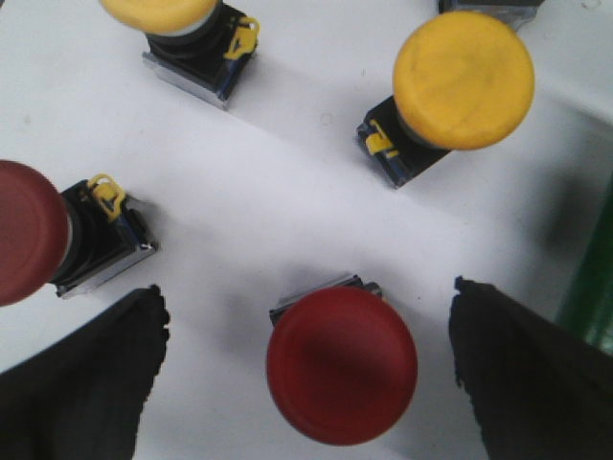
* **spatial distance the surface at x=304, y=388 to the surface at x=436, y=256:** 9.9 cm
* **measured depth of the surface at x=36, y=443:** 6.5 cm
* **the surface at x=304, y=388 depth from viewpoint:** 11.8 cm
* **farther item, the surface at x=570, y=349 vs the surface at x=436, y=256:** the surface at x=436, y=256
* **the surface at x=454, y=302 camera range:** 11.8 cm
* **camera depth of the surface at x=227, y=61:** 17.0 cm
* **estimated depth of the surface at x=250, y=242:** 19.6 cm
